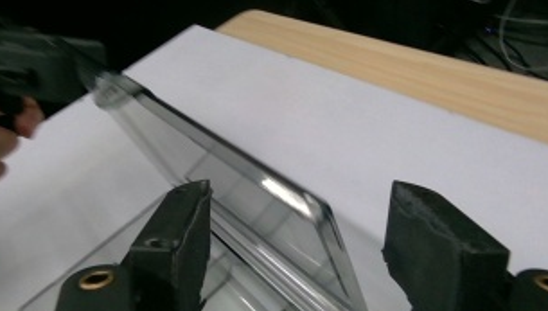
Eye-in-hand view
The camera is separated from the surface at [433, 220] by 7.9cm.
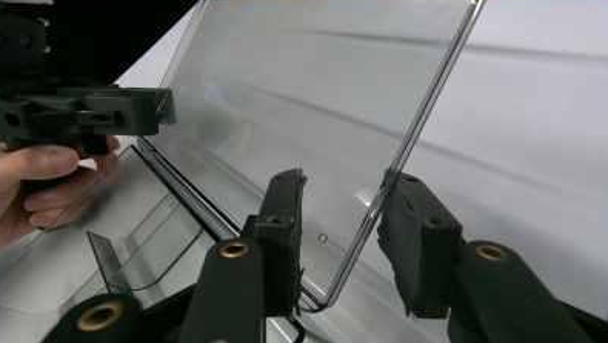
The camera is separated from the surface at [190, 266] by 19.2cm.
